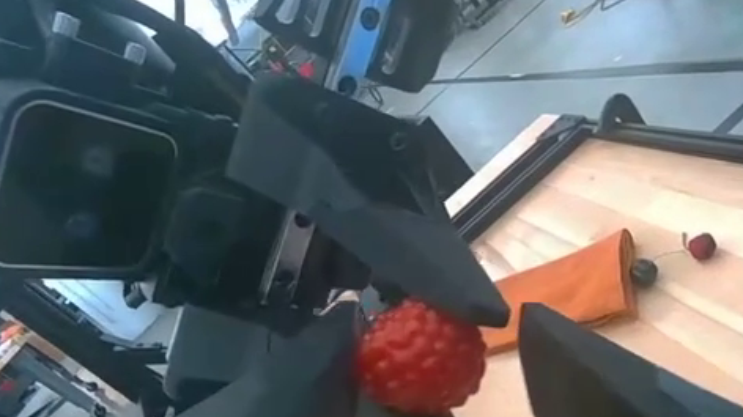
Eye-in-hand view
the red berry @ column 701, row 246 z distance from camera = 447 mm
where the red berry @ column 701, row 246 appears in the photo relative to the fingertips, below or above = above
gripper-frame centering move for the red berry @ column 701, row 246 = 255 mm to the right / 104 mm down
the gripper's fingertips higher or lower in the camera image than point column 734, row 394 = higher
